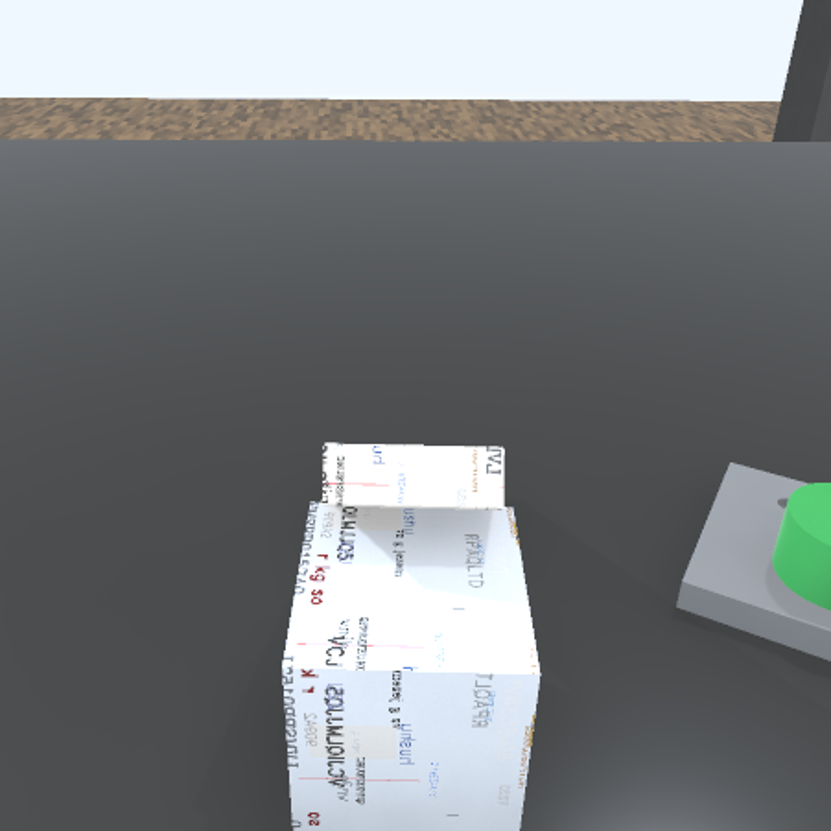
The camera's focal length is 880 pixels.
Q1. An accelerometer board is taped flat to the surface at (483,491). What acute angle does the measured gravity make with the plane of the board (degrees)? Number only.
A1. 35

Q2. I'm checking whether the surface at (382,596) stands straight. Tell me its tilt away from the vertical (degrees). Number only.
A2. 90

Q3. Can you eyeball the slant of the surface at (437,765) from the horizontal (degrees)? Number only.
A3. 90

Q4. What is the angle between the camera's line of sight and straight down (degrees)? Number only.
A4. 59

